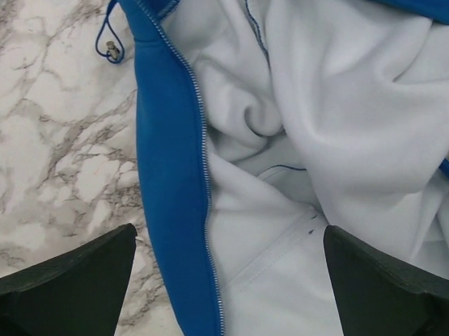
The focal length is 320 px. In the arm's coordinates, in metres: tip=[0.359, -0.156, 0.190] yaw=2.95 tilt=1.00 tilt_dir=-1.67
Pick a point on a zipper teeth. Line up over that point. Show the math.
Zipper teeth: at (145, 9)
Where the gripper would land: (259, 231)
Offset right in the picture ≈ -0.080 m
Offset up in the picture ≈ 0.171 m
Picture right, in the arm's axes = (cos(yaw), sin(yaw)) = (cos(2.95), sin(2.95)) = (-0.982, 0.190)
Picture up, in the arm's axes = (-sin(yaw), cos(yaw)) = (-0.190, -0.982)
Move = offset right × picture right + offset up × picture up = -0.080 × (-0.982, 0.190) + 0.171 × (-0.190, -0.982) = (0.046, -0.183) m
Target = tip + move = (0.359, -0.156) + (0.046, -0.183) = (0.405, -0.339) m
Length of the move = √(0.046² + (-0.183)²) = 0.189 m
Lined up before the move (within 0.02 m)? 0.189 ≥ 0.02, so no
